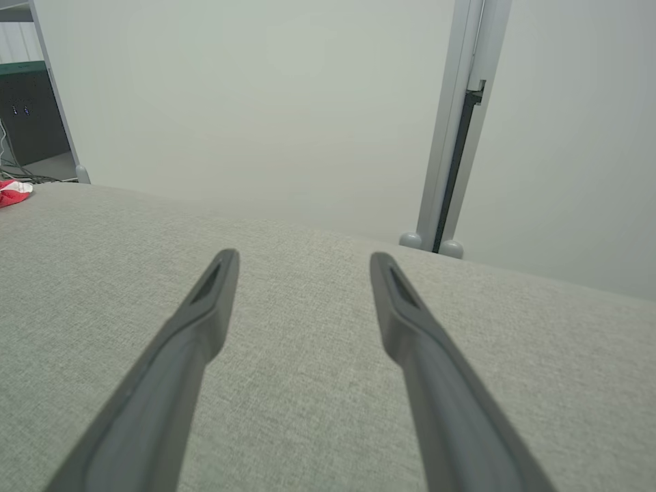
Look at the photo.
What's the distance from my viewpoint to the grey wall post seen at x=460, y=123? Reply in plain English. The grey wall post seen at x=460, y=123 is at a depth of 51.3 cm.
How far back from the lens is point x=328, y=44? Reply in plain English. Along the camera's viewing axis, point x=328, y=44 is 52.0 cm out.
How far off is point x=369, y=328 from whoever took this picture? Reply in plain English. In this image, the depth of point x=369, y=328 is roughly 21.9 cm.
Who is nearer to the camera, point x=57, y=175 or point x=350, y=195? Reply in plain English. Comparing point x=57, y=175 and point x=350, y=195, the smaller distance from the camera belongs to point x=350, y=195.
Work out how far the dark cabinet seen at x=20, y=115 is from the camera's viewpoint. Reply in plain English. The dark cabinet seen at x=20, y=115 appears at a camera distance of 148.8 cm.
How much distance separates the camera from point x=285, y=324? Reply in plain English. Point x=285, y=324 appears at a camera distance of 21.8 cm.
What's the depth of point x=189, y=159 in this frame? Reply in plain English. Seen from the camera, point x=189, y=159 lies at a depth of 74.4 cm.
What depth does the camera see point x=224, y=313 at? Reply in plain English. The depth of point x=224, y=313 is 8.5 cm.
